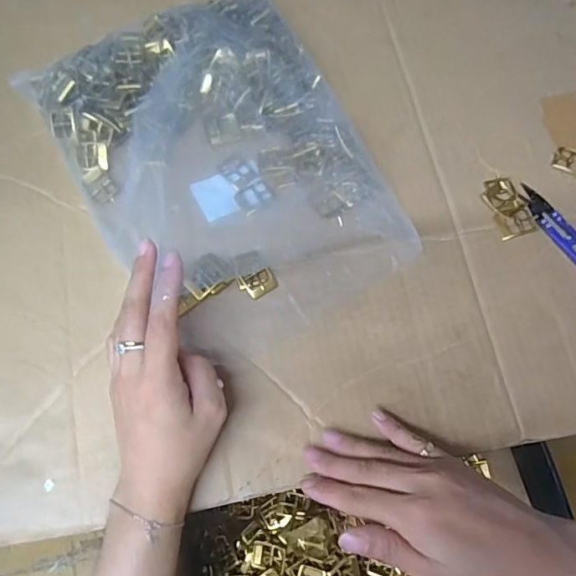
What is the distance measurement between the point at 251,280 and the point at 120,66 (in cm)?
22.1

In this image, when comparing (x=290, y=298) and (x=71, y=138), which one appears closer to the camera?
(x=290, y=298)

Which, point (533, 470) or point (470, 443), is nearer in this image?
point (470, 443)

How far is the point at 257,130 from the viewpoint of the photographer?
0.448 meters

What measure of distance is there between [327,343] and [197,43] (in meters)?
0.289

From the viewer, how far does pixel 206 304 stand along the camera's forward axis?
386 millimetres

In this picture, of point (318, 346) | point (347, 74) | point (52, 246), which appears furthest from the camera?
point (347, 74)

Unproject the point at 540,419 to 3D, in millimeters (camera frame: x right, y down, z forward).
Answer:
(185, 97, 349)

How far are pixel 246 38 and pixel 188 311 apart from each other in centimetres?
25.3

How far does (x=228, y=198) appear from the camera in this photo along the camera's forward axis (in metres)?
0.427

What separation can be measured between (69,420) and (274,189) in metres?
0.244

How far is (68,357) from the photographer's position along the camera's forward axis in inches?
14.70

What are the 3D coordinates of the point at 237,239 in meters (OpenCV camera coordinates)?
(-0.041, -0.038, 0.410)

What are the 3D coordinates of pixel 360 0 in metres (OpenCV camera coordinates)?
(0.070, -0.273, 0.512)

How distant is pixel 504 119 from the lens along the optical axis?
457 mm

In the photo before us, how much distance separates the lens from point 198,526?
0.466 m

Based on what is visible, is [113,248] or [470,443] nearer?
[470,443]

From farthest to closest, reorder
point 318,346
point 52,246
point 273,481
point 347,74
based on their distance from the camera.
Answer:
point 347,74 → point 52,246 → point 318,346 → point 273,481

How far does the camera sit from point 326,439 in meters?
0.338

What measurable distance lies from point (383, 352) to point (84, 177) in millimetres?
288

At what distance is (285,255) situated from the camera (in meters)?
0.403

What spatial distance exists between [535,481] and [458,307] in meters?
0.175

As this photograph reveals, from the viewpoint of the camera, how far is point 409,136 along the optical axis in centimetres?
45.0
